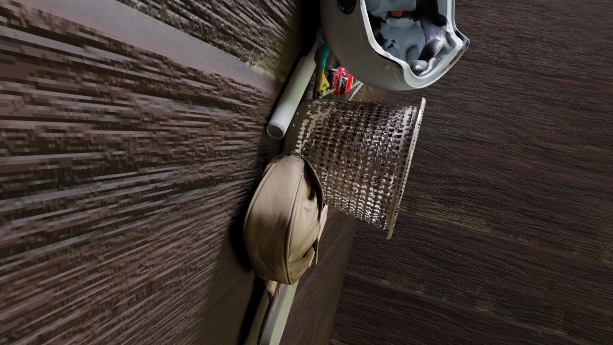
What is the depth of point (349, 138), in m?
1.024
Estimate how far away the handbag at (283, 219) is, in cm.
61.5
